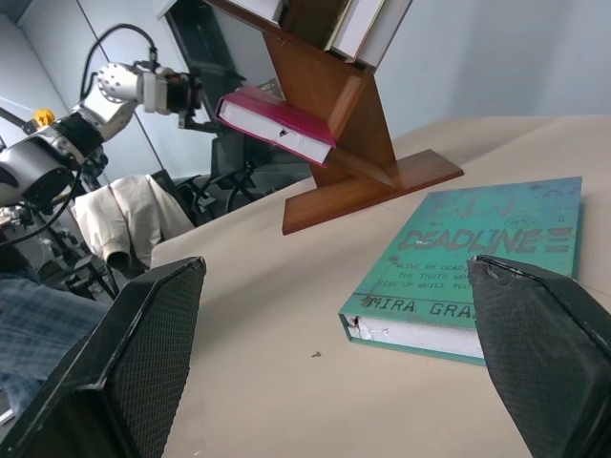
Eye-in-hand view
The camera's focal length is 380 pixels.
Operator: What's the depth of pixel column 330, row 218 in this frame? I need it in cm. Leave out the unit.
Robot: 59.7
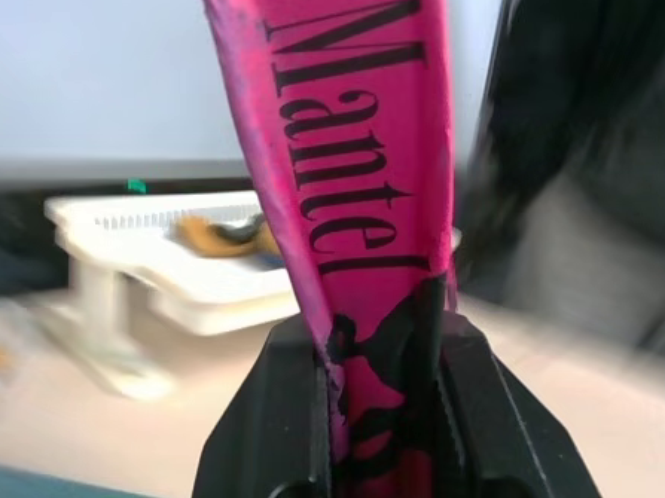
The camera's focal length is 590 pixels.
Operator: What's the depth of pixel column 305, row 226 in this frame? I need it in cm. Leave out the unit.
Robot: 6.6
